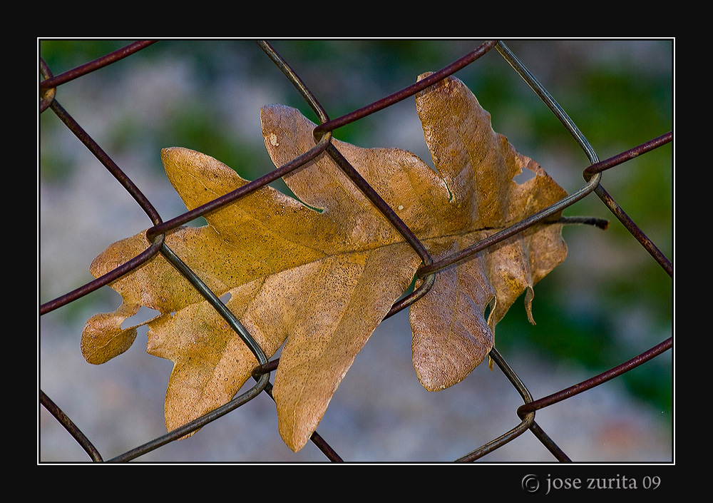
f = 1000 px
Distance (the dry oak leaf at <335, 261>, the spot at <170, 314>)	3.6 centimetres
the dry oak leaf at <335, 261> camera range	21.3 centimetres
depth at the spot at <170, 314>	20.8 centimetres
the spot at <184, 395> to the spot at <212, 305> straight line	2.0 centimetres
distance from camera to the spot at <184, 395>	20.7 centimetres
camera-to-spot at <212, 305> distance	20.6 centimetres
